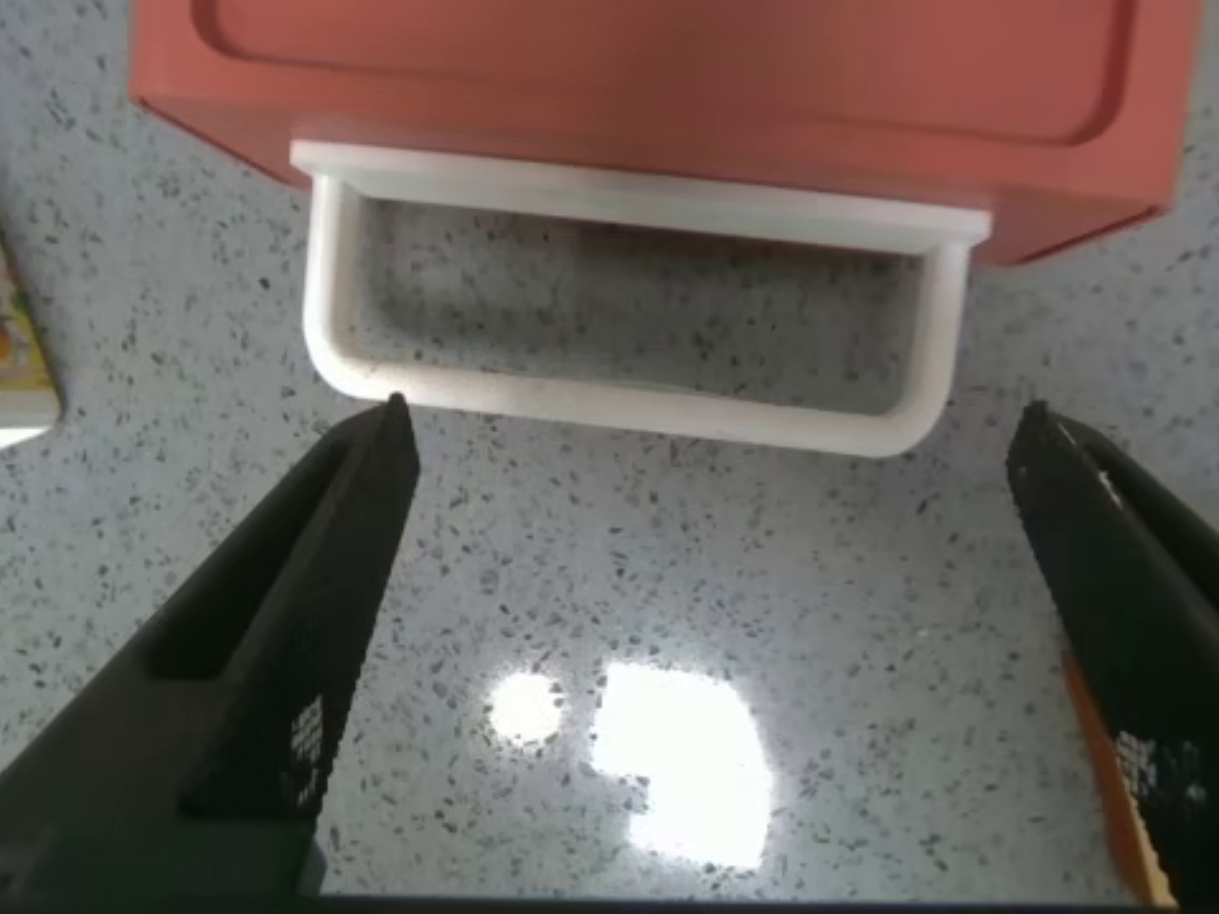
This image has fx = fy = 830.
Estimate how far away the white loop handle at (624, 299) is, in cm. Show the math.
Real span ≈ 14.7 cm
Edge pixels: (309, 264), (955, 337)
Apparent span = sqrt((955 - 309)^2 + (337 - 264)^2) = 650 px
Depth = focal length * real span / apparent span = 830 * 14.7 / 650 = 18.8 cm
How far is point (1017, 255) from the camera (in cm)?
20.5
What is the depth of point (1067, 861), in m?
0.239
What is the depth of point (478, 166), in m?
0.171
